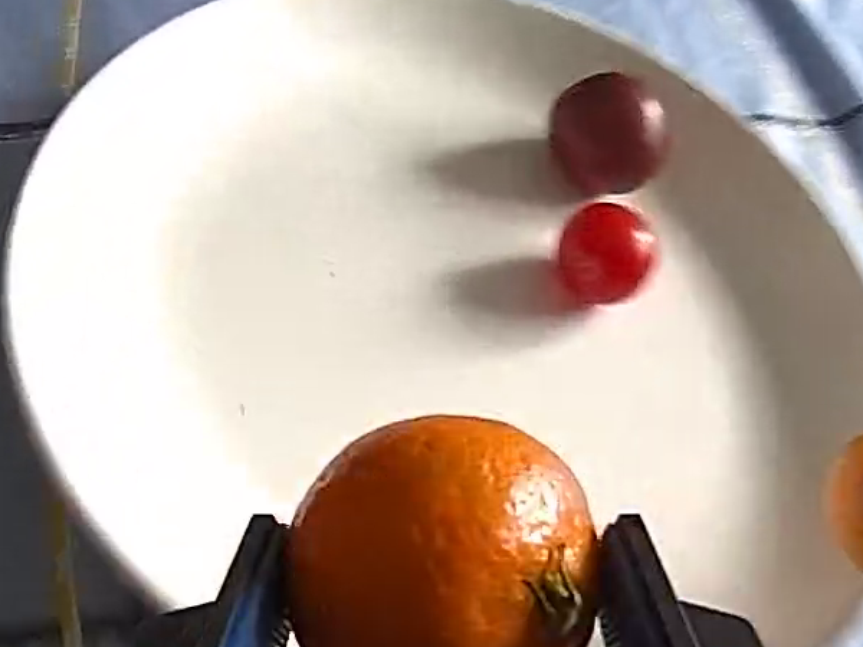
From the camera's view, is the claim 'the tangerine at pixel (443, 545) is not left of the red cherry tomato at pixel (603, 260)' mistaken? Answer in JSON.
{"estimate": "yes"}
If you ran a tape measure from the lens to each object, which of the tangerine at pixel (443, 545) or the red cherry tomato at pixel (603, 260) would give the larger reading? Answer in JSON.
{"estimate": "the red cherry tomato"}
Rebuilding this photo as paper cutout layers, should the tangerine at pixel (443, 545) be placed behind the red cherry tomato at pixel (603, 260)? Answer in JSON.
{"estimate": "no"}
Tearing strips off a print of this image starting at its top, which of the red cherry tomato at pixel (603, 260) or the tangerine at pixel (443, 545) is torn away first? Answer in JSON.
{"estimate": "the red cherry tomato"}
When handing tools across in bottom-to-top image order, which of the red cherry tomato at pixel (603, 260) or the tangerine at pixel (443, 545) passes over first? Answer in JSON.
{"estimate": "the tangerine"}
